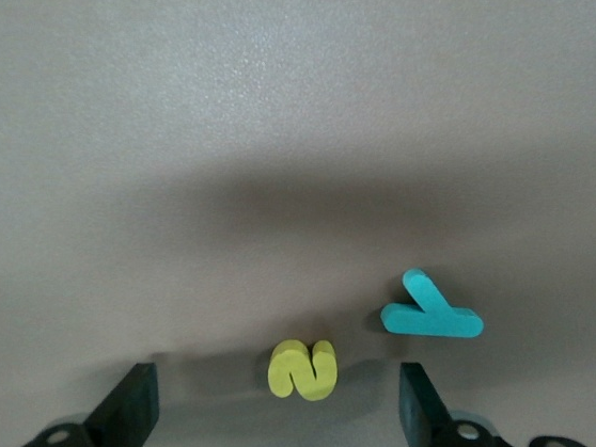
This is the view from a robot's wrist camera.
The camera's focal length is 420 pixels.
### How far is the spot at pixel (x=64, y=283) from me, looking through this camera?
I'd estimate 148mm.

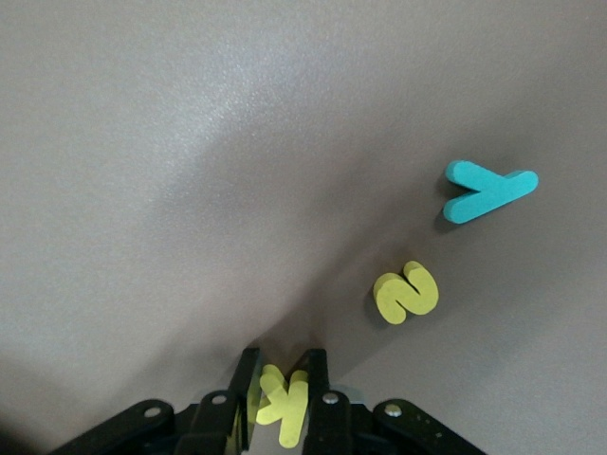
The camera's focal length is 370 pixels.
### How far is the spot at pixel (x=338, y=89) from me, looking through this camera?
I'd estimate 134mm.

